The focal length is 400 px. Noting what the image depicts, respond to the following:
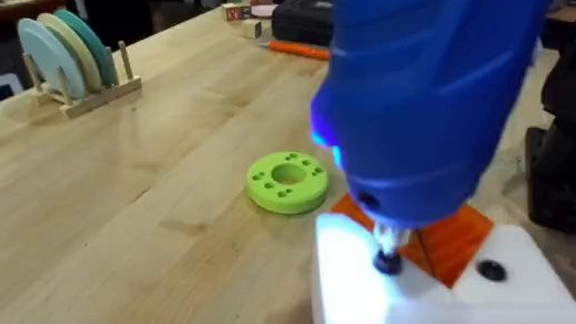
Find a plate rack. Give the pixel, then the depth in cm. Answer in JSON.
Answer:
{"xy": [71, 54], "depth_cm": 52.2}

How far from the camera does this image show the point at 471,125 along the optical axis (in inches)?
4.22

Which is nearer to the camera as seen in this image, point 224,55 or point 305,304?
point 305,304

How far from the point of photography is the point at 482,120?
108 millimetres

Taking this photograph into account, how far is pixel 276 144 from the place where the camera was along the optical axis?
0.51 metres

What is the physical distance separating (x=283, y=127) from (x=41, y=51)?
324 mm

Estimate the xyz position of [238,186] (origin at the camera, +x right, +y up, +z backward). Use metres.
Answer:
(-0.054, -0.027, -0.444)

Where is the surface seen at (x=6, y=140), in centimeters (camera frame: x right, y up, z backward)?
(-34.9, 2.7, -50.8)

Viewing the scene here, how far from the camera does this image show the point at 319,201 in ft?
1.36

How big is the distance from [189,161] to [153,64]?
306 millimetres

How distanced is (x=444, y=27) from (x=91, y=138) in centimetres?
50.9

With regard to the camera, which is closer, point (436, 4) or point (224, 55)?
point (436, 4)

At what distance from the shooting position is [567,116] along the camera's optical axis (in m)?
0.37

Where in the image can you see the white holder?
(352,291)

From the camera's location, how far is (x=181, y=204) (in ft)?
1.38

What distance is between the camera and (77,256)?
36.2cm

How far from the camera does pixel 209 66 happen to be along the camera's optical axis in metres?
0.70

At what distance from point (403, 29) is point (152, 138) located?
46.5 cm

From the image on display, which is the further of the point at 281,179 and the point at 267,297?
the point at 281,179
